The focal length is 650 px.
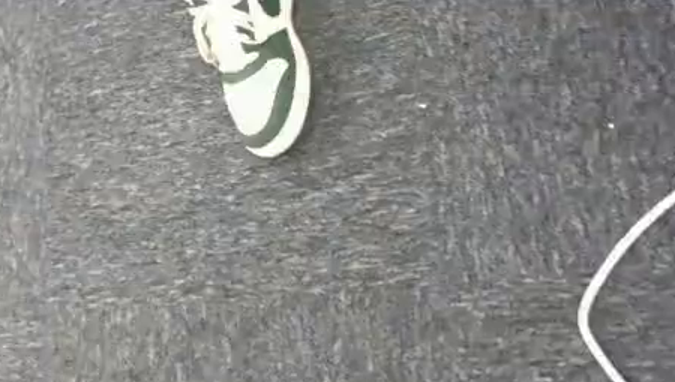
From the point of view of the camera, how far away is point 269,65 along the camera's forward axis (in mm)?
597

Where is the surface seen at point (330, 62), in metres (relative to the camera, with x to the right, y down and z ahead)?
(-0.008, -0.125, 0.618)

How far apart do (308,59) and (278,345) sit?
27.5 centimetres

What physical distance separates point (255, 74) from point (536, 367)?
0.343 meters

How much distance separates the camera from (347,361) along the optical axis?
57.7 cm

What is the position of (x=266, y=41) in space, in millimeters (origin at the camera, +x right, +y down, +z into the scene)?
(-68, -142, 596)

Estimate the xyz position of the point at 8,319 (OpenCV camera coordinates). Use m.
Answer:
(-0.392, 0.154, 0.736)

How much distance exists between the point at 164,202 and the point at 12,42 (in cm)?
34.7

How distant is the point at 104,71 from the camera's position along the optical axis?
72.9cm

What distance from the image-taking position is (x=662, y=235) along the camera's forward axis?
0.500m

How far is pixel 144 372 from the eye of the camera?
0.655 meters

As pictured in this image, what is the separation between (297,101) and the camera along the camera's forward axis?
603mm

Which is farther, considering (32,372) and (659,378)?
(32,372)

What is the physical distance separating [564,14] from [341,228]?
0.263m

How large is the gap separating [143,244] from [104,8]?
297mm

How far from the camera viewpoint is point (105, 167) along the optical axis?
708 mm

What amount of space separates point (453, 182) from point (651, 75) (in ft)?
0.561

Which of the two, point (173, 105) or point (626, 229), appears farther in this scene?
point (173, 105)

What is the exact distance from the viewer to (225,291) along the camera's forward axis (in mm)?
631

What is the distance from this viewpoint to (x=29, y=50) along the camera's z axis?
0.785 meters

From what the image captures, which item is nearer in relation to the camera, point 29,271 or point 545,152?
point 545,152
